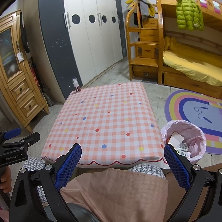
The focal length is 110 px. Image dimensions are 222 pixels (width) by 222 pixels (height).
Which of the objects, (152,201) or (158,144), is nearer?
(152,201)

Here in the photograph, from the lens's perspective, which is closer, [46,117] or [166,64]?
[166,64]

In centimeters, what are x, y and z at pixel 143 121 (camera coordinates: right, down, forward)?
(12.2, 3.9, 38.0)

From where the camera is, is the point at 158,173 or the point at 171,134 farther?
the point at 171,134

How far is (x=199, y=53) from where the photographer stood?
138.2 centimetres

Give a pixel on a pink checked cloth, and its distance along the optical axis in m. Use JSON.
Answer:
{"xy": [103, 122], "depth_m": 0.411}

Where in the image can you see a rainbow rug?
(214,119)

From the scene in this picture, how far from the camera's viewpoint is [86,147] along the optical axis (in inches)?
13.29

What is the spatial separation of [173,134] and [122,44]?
2.580 meters

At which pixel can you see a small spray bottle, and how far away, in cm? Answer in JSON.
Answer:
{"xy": [75, 85], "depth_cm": 62.6}

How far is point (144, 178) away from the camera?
198 millimetres

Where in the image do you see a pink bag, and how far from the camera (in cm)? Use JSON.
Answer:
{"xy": [189, 136], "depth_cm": 50.5}

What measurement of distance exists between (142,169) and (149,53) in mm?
1717

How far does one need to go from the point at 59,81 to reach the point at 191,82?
5.605 ft

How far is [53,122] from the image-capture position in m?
1.171

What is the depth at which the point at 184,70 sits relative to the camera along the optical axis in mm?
1017

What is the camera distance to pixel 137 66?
4.862 feet

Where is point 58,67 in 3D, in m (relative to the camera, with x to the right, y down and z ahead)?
(-0.660, -0.534, 1.098)

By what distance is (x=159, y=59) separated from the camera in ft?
3.769

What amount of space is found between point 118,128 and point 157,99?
93.2 centimetres

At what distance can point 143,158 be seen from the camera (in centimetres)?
27.4
